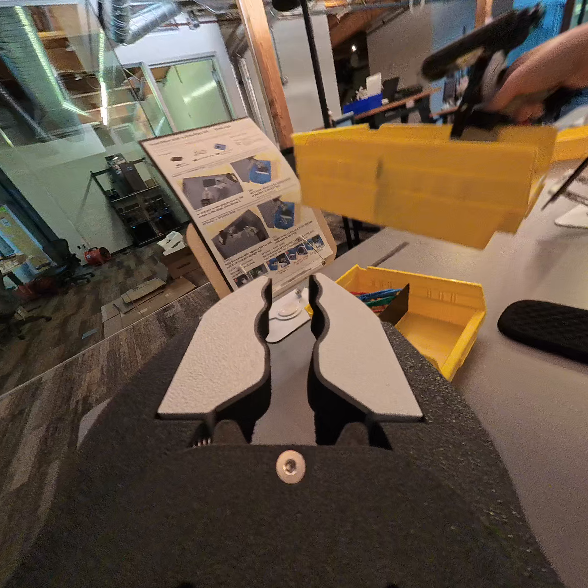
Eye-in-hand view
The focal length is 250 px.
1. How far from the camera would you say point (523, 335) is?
0.45 m, roughly.
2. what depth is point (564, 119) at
1.80 m from the camera.
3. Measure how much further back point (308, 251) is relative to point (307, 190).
Around 0.23 m deeper.
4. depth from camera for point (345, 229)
Close to 2.36 m.
